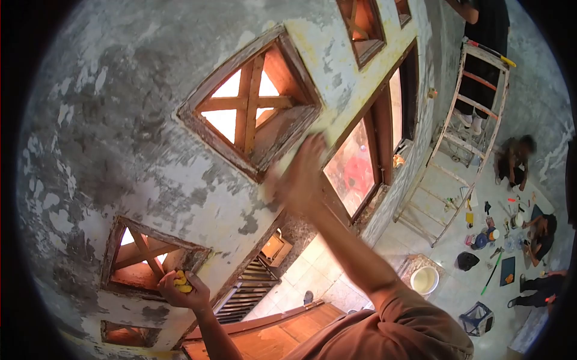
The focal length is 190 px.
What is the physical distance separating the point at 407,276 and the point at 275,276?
2012mm

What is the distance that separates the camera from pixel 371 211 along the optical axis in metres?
1.149

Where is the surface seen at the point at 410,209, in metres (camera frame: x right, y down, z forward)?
(1.497, 0.386, 2.150)

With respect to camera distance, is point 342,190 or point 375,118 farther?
point 342,190

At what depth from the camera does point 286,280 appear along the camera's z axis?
248.5cm

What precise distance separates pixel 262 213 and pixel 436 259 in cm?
248.8

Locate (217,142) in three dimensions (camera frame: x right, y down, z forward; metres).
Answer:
(-0.116, -0.056, 0.243)

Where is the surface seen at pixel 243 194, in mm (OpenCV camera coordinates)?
(-98, 24, 316)

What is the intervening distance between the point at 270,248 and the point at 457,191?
2.865 meters

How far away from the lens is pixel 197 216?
0.864 ft

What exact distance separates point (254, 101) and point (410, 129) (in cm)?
127.2

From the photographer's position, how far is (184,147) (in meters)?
0.207

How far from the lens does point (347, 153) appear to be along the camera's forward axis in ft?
8.410

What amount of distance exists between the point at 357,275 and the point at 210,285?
33.8 cm

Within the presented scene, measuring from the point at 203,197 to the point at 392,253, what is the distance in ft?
7.156

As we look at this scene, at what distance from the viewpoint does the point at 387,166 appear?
0.995m

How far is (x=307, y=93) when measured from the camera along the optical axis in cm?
32.0

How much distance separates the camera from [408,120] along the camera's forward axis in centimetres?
110.9

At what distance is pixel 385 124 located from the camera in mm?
688
